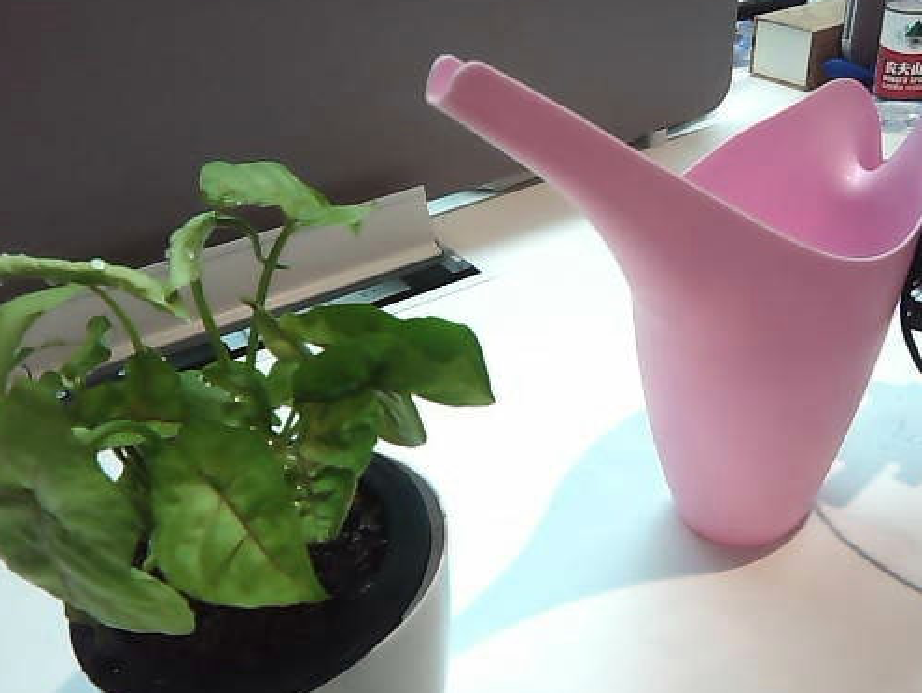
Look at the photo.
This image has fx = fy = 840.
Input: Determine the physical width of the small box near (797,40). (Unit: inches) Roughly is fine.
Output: Around 5 inches across.
